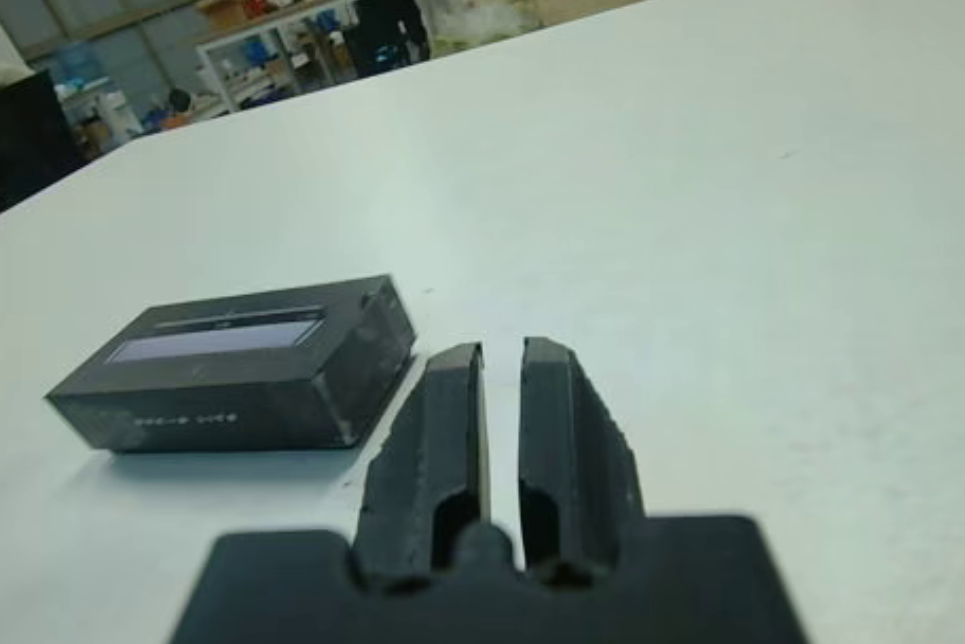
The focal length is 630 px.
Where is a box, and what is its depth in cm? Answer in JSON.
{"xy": [276, 369], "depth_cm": 18.4}
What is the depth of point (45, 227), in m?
0.60
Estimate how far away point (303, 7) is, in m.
3.29
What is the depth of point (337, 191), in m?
0.41
